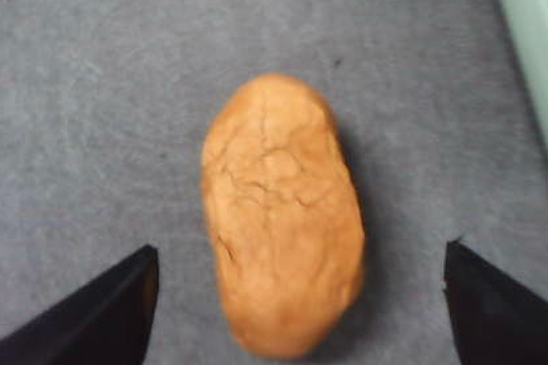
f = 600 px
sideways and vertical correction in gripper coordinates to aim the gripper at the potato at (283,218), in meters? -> 0.006 meters to the left; 0.022 meters down
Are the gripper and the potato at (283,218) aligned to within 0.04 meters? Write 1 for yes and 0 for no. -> 1
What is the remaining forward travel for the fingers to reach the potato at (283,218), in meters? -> 0.055 meters
